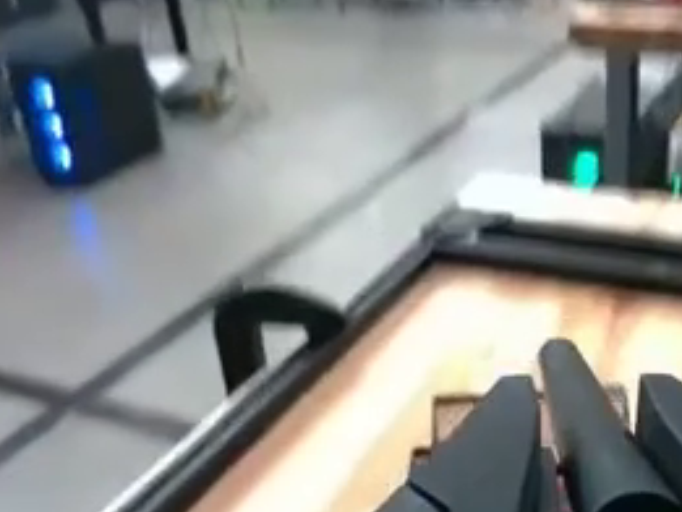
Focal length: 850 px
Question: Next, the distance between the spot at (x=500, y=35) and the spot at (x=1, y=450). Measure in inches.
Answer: About 143.8 in

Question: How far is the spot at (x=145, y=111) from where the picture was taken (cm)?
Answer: About 357.9 cm

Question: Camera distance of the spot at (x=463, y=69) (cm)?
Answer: About 429.9 cm

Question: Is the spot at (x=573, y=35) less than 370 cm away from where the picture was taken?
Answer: Yes

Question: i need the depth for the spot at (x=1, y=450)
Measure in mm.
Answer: About 2032 mm

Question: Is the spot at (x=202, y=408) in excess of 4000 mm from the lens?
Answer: No

